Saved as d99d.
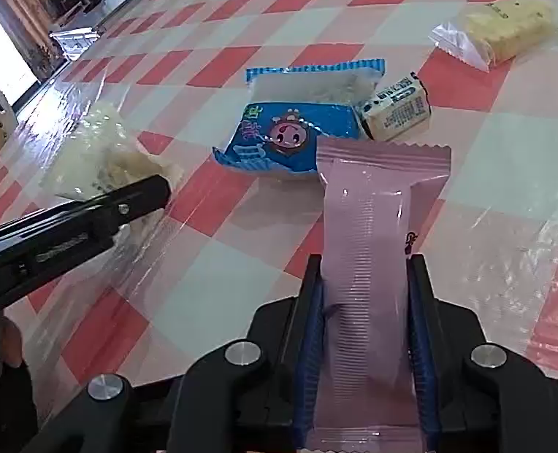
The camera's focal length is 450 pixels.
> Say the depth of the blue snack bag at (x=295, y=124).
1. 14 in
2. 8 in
2. 8 in
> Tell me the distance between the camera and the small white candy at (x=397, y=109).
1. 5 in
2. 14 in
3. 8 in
3. 8 in
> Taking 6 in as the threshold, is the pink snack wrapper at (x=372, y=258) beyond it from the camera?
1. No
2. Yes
1. No
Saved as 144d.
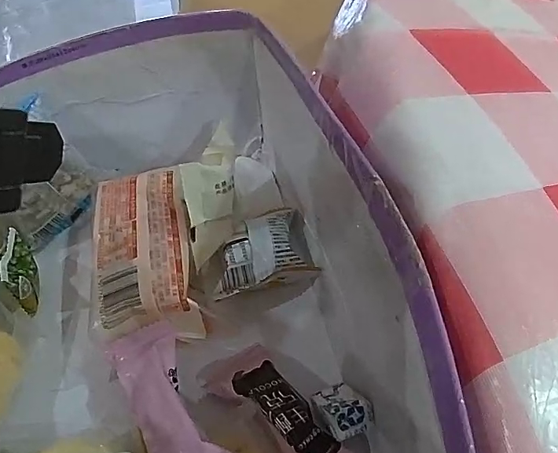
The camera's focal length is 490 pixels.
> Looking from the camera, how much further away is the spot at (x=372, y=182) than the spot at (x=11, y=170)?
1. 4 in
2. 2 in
1. 4 in
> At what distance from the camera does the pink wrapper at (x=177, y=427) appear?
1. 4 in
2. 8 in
2. 8 in
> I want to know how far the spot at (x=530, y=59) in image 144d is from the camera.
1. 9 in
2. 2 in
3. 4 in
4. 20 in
1. 9 in
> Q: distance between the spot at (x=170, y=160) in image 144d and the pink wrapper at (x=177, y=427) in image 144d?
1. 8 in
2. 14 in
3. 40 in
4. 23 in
1. 8 in
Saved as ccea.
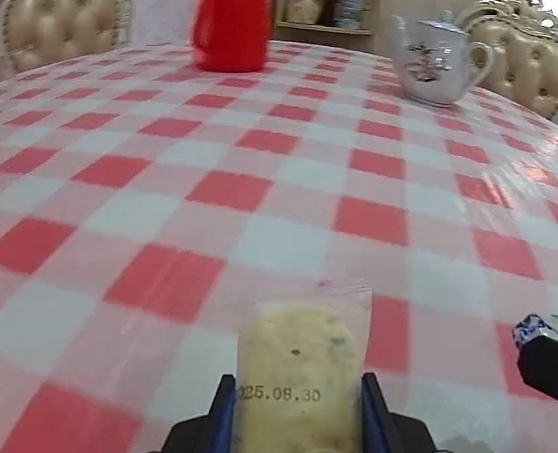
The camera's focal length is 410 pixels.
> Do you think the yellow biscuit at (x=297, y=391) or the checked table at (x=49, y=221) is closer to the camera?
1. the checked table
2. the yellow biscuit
2. the yellow biscuit
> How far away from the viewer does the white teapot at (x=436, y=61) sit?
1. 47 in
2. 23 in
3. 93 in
2. 23 in
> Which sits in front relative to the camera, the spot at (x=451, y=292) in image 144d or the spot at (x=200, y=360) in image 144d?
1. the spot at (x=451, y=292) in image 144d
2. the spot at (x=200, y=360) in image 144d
1. the spot at (x=451, y=292) in image 144d
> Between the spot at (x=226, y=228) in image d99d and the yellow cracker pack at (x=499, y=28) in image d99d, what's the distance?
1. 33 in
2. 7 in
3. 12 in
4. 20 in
2. 7 in
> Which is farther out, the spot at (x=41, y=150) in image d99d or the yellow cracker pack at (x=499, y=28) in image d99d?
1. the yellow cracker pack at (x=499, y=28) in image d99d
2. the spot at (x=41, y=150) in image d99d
2. the spot at (x=41, y=150) in image d99d
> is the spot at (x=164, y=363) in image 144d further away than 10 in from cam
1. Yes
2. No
2. No
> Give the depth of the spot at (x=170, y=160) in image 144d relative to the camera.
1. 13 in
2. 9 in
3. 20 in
1. 13 in
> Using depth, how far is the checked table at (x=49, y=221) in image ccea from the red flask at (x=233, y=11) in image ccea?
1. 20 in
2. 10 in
1. 20 in
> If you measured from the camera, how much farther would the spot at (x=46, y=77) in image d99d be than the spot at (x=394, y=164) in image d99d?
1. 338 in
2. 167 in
2. 167 in
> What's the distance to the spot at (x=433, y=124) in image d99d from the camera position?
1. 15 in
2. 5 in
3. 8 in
3. 8 in
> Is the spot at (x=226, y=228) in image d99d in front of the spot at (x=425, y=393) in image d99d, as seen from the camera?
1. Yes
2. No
2. No
